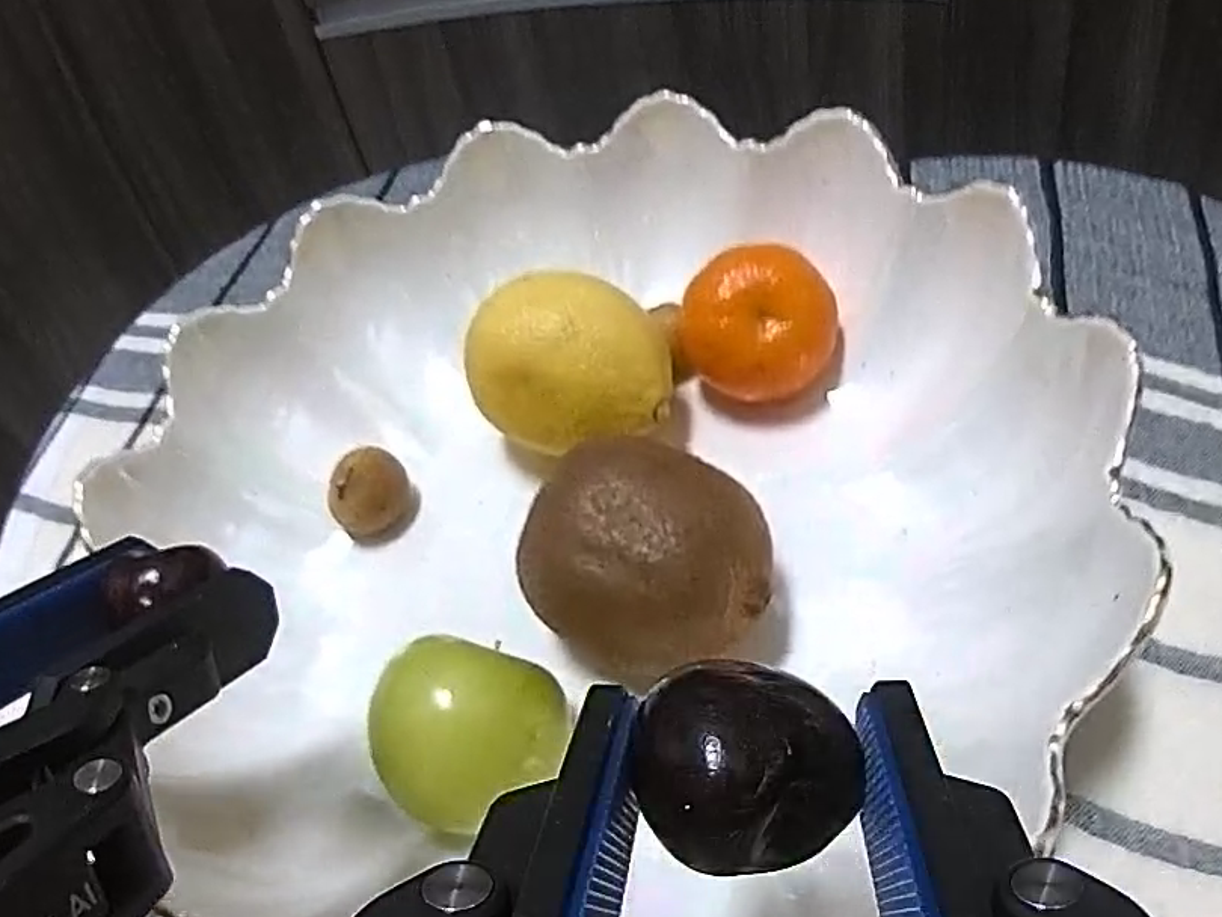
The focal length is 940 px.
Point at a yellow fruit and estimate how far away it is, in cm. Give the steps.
Location: (568, 358)
Endpoints: (468, 384), (659, 331)
Size in pixels = sqrt((659 - 468)^2 + (384 - 331)^2) = 198 px
True size ≈ 5.8 cm
Distance = focal length * true size / size in pixels = 940 * 5.8 / 198 = 27.5 cm
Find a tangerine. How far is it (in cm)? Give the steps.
Location: (761, 317)
Endpoints: (679, 323), (839, 323)
Size in pixels = 839 - 679 = 160 px
True size ≈ 4.7 cm
Distance = focal length * true size / size in pixels = 940 * 4.7 / 160 = 27.6 cm
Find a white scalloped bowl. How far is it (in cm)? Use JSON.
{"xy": [961, 548], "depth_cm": 24.6}
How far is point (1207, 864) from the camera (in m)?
0.198
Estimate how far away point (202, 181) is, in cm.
93.6
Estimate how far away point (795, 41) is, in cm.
72.2
